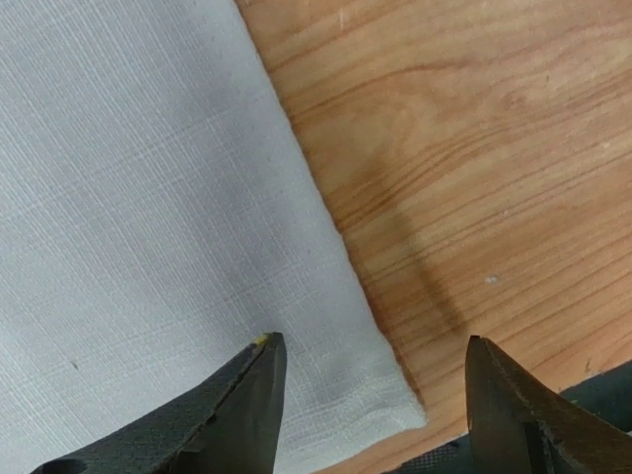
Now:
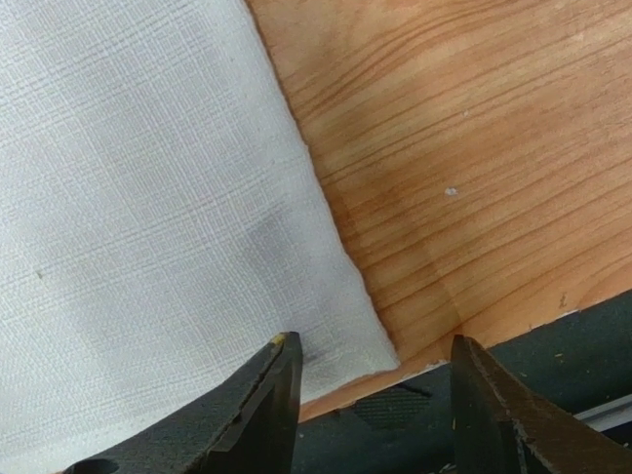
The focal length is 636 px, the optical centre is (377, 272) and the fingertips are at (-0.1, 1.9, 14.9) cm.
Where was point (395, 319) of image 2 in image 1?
[433, 394]
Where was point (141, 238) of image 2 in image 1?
[178, 327]
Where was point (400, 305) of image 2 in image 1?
[439, 382]
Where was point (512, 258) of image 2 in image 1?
[544, 333]
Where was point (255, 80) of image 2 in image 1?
[292, 177]
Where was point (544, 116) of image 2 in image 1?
[575, 212]
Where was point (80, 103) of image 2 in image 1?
[115, 204]
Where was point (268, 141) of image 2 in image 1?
[304, 233]
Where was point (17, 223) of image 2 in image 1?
[49, 318]
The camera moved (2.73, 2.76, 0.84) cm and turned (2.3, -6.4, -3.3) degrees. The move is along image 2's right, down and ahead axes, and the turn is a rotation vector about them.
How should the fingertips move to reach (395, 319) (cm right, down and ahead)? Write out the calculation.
In image 1: (433, 394)
Lens distortion: small
Without the rotation = (433, 394) rotated by (-2.3, 6.4, 3.3) degrees = (498, 428)
Parallax in y = 428 - 319 = 109 px
Pixels from centre = 428 - 272 = 156 px
Depth = (focal length * move down - pixels from centre * move ahead) / parallax = (636 * 2.76 - 156 * 0.84) / 109 = (1755.36 - 131.04) / 109 = 1624.32 / 109 = 14.9 cm
Right of the camera = (x - centre x) * depth / focal length = (395 - 377) * 14.9 / 636 = 0.4 cm
Down from the camera = (y - centre y) * depth / focal length = (319 - 272) * 14.9 / 636 = 1.1 cm
Offset = (right, down, depth) - fingertips = (0.4, 1.1, 14.9) - (-0.1, 1.9, 14.9) = (0.5, -0.8, 0.0) cm
Is that point where the fingertips would close? maybe
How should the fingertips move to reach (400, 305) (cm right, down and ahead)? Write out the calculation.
In image 1: (439, 382)
Lens distortion: small
Without the rotation = (439, 382) rotated by (-2.3, 6.4, 3.3) degrees = (505, 416)
Parallax in y = 416 - 305 = 111 px
Pixels from centre = 416 - 272 = 144 px
Depth = (focal length * move down - pixels from centre * move ahead) / parallax = (636 * 2.76 - 144 * 0.84) / 111 = (1755.36 - 120.96) / 111 = 1634.4 / 111 = 14.7 cm
Right of the camera = (x - centre x) * depth / focal length = (400 - 377) * 14.7 / 636 = 0.5 cm
Down from the camera = (y - centre y) * depth / focal length = (305 - 272) * 14.7 / 636 = 0.8 cm
Offset = (right, down, depth) - fingertips = (0.5, 0.8, 14.7) - (-0.1, 1.9, 14.9) = (0.6, -1.1, -0.2) cm
Is that point where the fingertips would close? maybe
